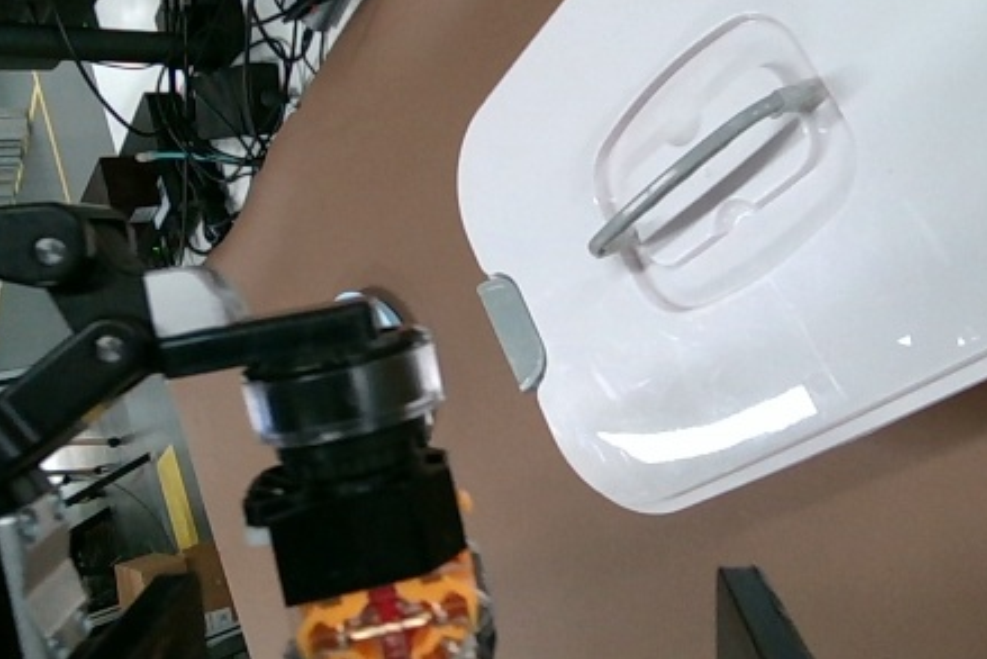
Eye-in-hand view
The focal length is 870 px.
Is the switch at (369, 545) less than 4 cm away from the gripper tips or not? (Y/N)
Y

